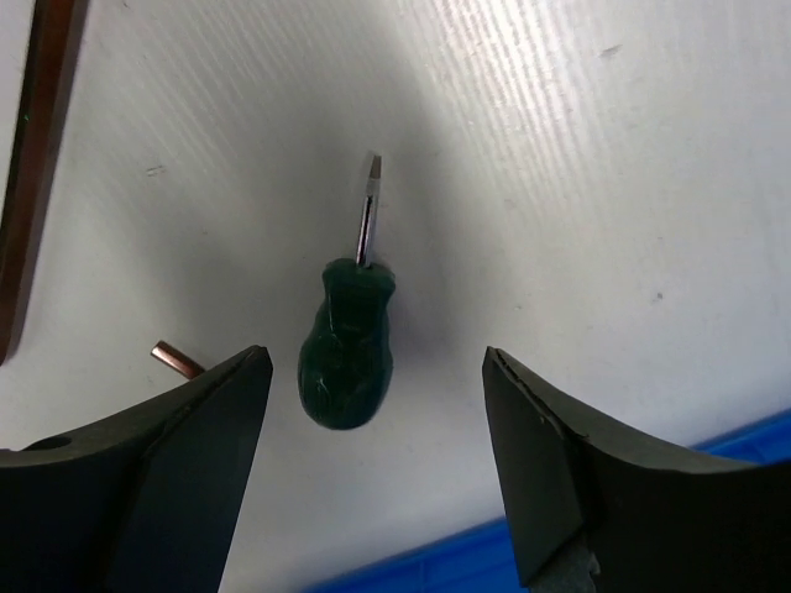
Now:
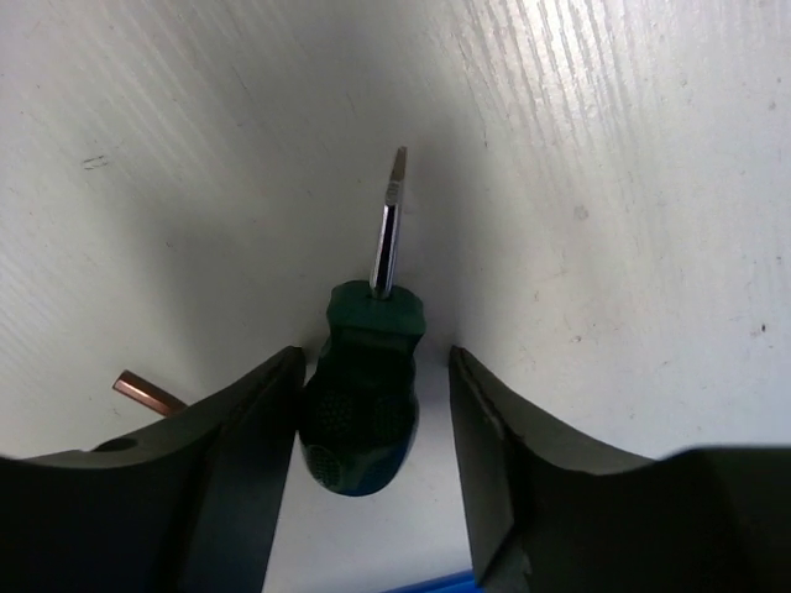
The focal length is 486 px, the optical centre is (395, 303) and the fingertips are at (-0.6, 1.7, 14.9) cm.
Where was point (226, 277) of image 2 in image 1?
[247, 259]
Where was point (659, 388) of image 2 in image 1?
[588, 349]
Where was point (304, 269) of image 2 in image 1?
[306, 249]
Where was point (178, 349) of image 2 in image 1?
[204, 320]
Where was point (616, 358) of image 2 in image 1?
[550, 323]
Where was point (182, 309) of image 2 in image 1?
[210, 287]
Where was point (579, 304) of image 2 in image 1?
[515, 277]
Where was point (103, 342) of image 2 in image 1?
[146, 317]
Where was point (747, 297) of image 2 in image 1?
[642, 270]
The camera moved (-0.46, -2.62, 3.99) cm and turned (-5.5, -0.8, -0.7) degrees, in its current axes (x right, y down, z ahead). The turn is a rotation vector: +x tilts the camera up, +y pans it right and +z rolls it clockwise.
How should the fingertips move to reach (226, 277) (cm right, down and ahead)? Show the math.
Same point in image 1: (247, 259)
Lens distortion: small
Corrected for the turn = (247, 259) rotated by (5.5, 0.8, 0.7) degrees = (253, 210)
Shift in y = 210 − 277 = -67 px
Pixels from centre = 210 − 303 = -93 px
Depth = (focal length × move down − pixels from centre × move ahead) ÷ shift = (486 × (-2.62) − (-93) × 3.99) ÷ (-67) = (-1273.32 − (-371.07)) ÷ (-67) = -902.25 ÷ (-67) = 13.5 cm
Right of the camera = (x − centre x) × depth ÷ focal length = (226 − 395) × 13.5 ÷ 486 = -4.7 cm
Down from the camera = (y − centre y) × depth ÷ focal length = (277 − 303) × 13.5 ÷ 486 = -0.7 cm
Offset = (right, down, depth) − fingertips = (-4.7, -0.7, 13.5) − (-0.6, 1.7, 14.9) = (-4.1, -2.4, -1.4) cm
Between the fingers? no
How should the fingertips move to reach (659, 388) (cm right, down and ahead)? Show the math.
Same point in image 1: (588, 349)
Lens distortion: small
Corrected for the turn = (588, 349) rotated by (5.5, 0.8, 0.7) degrees = (595, 305)
Shift in y = 305 − 388 = -83 px
Pixels from centre = 305 − 303 = 2 px
Depth = (focal length × move down − pixels from centre × move ahead) ÷ shift = (486 × (-2.62) − 2 × 3.99) ÷ (-83) = (-1273.32 − 7.98) ÷ (-83) = -1281.3 ÷ (-83) = 15.4 cm
Right of the camera = (x − centre x) × depth ÷ focal length = (659 − 395) × 15.4 ÷ 486 = 8.4 cm
Down from the camera = (y − centre y) × depth ÷ focal length = (388 − 303) × 15.4 ÷ 486 = 2.7 cm
Offset = (right, down, depth) − fingertips = (8.4, 2.7, 15.4) − (-0.6, 1.7, 14.9) = (9.0, 1.0, 0.5) cm
Between the fingers? no
